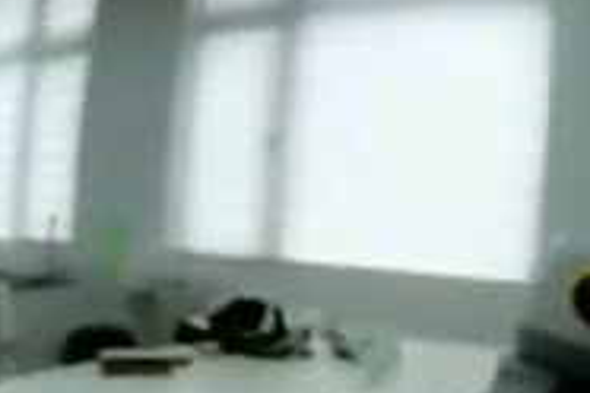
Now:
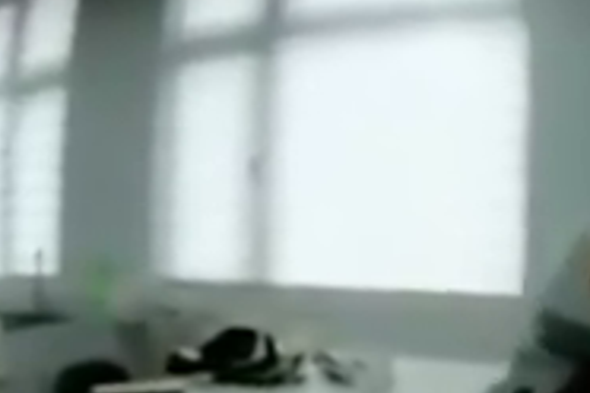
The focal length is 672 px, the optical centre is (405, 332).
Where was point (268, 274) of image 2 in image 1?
[281, 249]
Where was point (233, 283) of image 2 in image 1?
[245, 257]
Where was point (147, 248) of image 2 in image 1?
[161, 218]
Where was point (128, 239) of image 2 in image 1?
[142, 208]
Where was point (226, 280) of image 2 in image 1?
[239, 253]
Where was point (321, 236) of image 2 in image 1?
[338, 213]
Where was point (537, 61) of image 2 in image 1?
[561, 49]
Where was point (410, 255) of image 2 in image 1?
[425, 236]
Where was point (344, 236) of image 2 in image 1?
[359, 214]
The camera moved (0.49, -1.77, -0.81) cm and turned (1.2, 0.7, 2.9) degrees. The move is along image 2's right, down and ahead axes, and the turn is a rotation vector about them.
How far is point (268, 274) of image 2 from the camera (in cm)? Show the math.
Match in image 1: (281, 249)
Lens distortion: small
With the camera's turn undone = (281, 249) rotated by (-1.2, -0.7, -2.9) degrees = (269, 270)
Disparity in y = 270 - 274 = -4 px, too small to triangulate
Depth: about 278.8 cm
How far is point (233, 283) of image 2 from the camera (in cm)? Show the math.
Match in image 1: (245, 257)
Lens distortion: small
With the camera's turn undone = (245, 257) rotated by (-1.2, -0.7, -2.9) degrees = (233, 279)
Disparity in y = 279 - 283 = -4 px, too small to triangulate
Depth: about 283.6 cm
